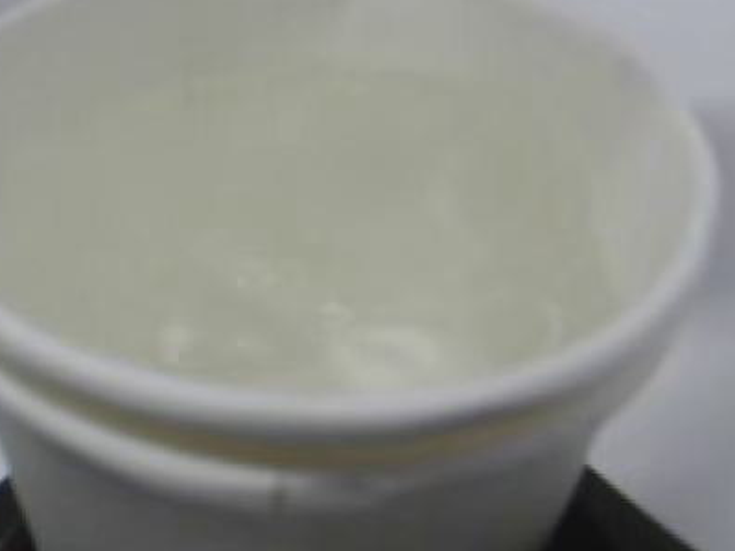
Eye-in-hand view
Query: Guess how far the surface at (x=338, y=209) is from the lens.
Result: 11.3 cm
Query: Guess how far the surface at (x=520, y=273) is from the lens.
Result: 10.7 cm
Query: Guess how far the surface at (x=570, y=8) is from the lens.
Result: 46.5 cm
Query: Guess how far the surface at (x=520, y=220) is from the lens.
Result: 10.6 cm
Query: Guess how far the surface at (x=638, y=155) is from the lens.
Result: 9.4 cm
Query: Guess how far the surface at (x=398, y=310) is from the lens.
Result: 11.9 cm
